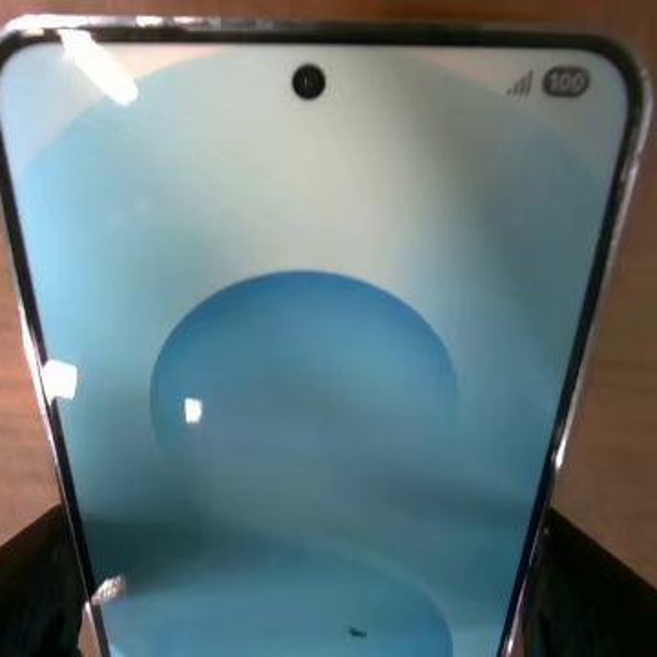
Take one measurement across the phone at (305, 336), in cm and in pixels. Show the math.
Real size ≈ 6.9 cm
Endpoints: (26, 336), (586, 336)
Size in pixels = 586 - 26 = 560 px
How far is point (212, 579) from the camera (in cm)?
8.8
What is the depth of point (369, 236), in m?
0.07
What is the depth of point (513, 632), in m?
0.10
